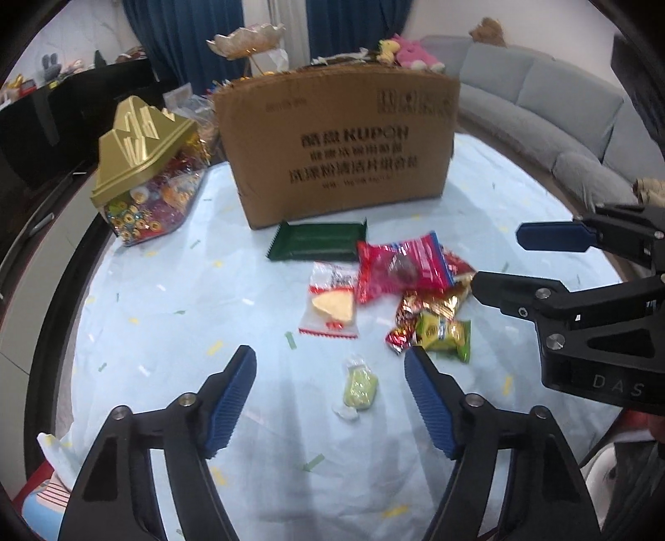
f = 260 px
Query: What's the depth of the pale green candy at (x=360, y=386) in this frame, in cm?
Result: The pale green candy at (x=360, y=386) sits about 15.5 centimeters away.
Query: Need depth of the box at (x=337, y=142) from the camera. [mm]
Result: The camera is 206 millimeters from the box at (x=337, y=142).
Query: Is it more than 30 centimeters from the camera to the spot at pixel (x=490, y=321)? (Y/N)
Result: N
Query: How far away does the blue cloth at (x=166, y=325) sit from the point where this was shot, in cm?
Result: I'd estimate 19.8 centimeters.
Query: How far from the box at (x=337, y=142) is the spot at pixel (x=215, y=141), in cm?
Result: I get 45.2 centimeters.
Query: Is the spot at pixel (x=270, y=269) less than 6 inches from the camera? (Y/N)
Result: N
